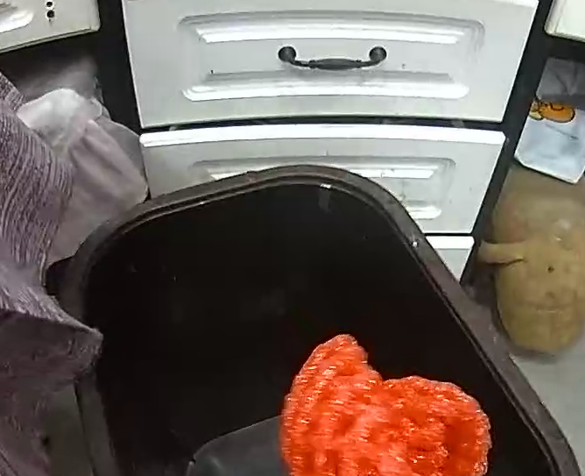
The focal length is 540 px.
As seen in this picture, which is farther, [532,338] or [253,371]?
[532,338]

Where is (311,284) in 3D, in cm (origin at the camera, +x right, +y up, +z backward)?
(1.5, -3.6, -41.5)

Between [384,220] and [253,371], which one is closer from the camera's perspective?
[384,220]

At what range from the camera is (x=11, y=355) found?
0.578 ft

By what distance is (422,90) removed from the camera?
0.599 metres

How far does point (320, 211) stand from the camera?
372 millimetres

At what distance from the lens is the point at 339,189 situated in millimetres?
358

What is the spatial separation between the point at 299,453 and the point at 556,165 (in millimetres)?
856

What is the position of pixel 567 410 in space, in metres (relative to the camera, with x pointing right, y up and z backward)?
(0.471, -0.283, -0.799)

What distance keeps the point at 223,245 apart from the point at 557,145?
0.670 metres

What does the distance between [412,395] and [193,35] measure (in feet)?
1.678

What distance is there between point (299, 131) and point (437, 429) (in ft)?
1.767

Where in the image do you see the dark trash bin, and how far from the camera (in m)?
(551, 438), 0.223 m

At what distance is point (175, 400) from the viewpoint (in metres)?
0.456

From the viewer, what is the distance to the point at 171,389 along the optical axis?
44.2 cm

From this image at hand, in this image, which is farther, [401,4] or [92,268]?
[401,4]

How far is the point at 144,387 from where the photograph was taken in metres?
0.394

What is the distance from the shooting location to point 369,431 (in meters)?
0.107
